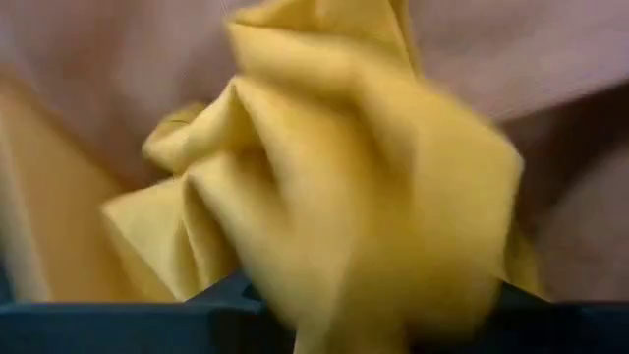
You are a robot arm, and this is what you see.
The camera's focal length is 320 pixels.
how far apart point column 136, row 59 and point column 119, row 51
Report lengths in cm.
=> I get 0.9cm.
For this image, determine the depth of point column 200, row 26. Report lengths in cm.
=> Somewhere near 14.7cm.
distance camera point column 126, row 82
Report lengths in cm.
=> The depth is 15.4cm.
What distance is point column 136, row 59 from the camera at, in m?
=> Estimated at 0.153m.
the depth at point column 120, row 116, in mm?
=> 156mm.
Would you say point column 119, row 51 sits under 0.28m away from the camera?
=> Yes
